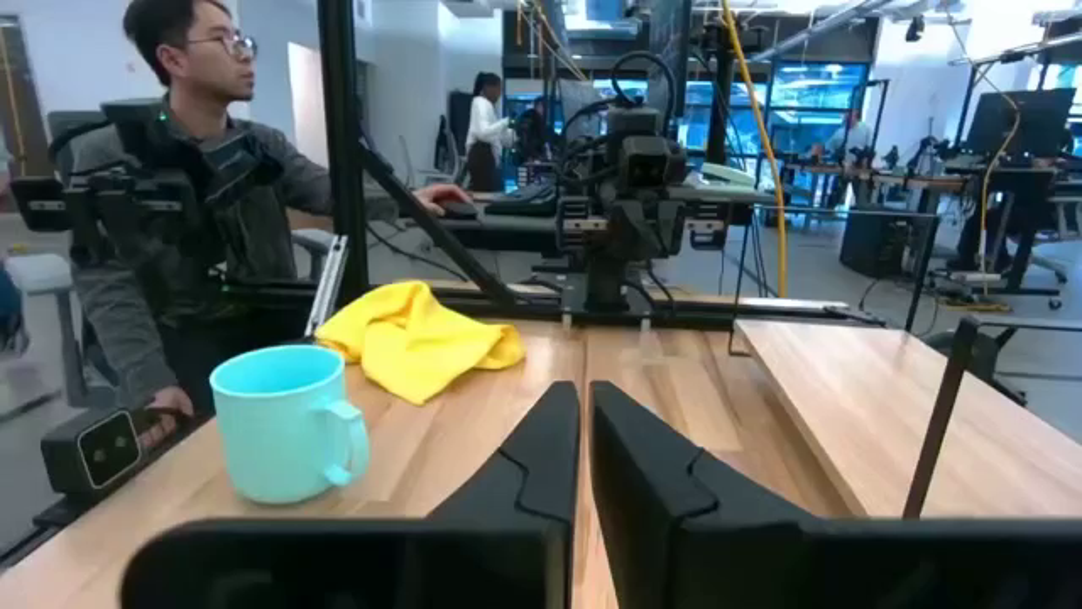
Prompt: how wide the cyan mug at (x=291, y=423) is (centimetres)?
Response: Maybe 9.2 centimetres.

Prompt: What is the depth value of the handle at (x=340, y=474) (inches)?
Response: It's roughly 14.5 inches from the lens.

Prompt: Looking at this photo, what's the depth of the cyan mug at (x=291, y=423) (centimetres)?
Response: About 35.1 centimetres.

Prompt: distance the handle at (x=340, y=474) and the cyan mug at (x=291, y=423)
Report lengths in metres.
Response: Somewhere around 0.048 metres.

